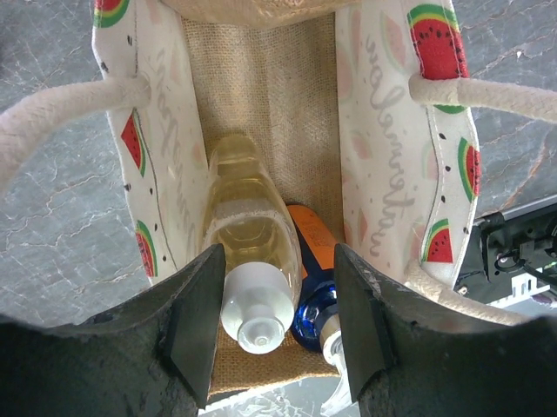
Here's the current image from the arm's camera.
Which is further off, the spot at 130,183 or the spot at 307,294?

spot at 307,294

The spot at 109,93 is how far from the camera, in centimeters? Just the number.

12.4

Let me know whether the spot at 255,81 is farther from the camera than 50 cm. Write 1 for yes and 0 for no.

0

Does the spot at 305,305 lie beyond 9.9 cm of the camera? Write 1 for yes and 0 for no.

1

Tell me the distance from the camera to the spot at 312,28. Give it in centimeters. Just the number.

26.0

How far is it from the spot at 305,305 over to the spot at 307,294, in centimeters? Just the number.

0.6

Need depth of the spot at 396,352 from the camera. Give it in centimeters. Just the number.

6.7

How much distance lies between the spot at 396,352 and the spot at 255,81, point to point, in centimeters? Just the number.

24.2

